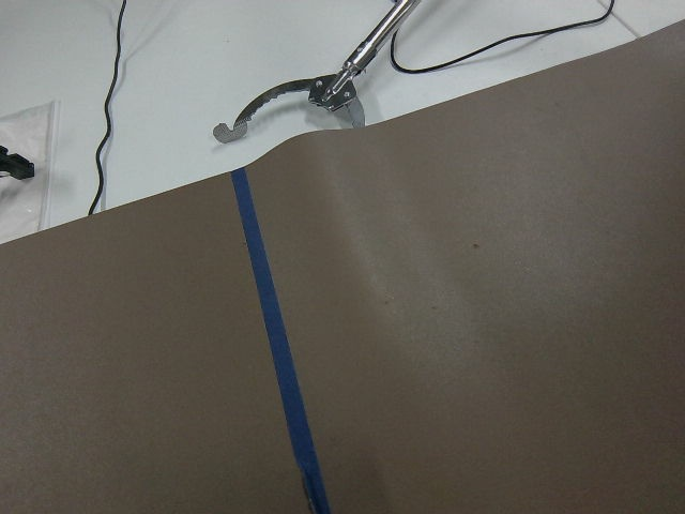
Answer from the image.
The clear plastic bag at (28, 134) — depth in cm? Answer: 56.4cm.
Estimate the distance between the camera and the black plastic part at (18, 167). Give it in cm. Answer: 50.1cm.
